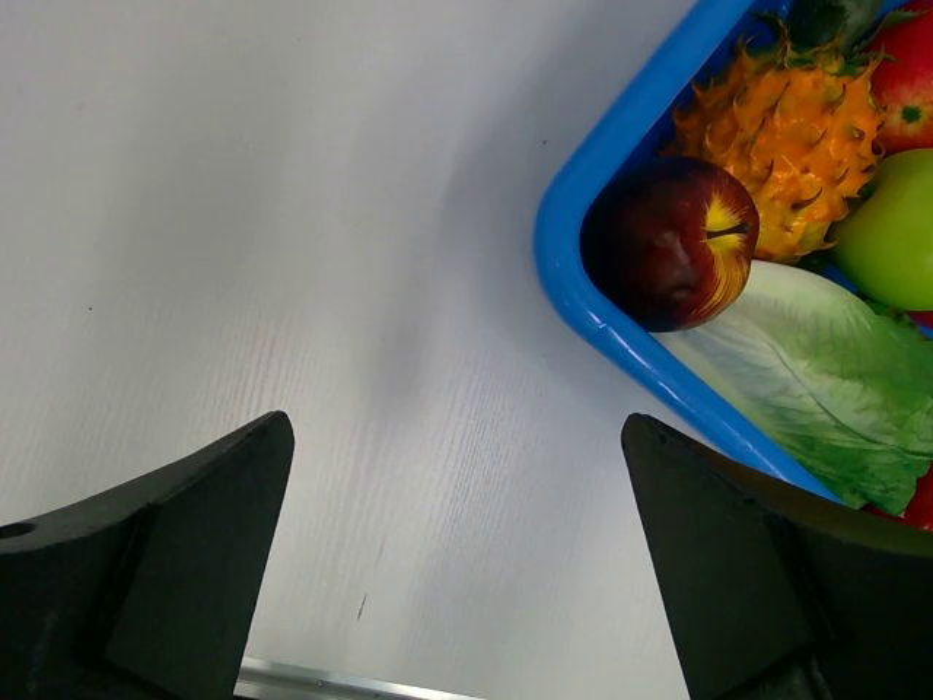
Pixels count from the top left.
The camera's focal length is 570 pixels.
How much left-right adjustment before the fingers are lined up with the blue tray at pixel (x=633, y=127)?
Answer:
Right 6.6 cm
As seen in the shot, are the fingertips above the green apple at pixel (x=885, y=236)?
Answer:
No
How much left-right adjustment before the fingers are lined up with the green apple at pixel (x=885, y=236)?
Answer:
Right 20.9 cm
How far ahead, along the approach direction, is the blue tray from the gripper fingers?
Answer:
13.2 cm
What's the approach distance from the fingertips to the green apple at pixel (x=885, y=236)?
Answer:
14.6 cm
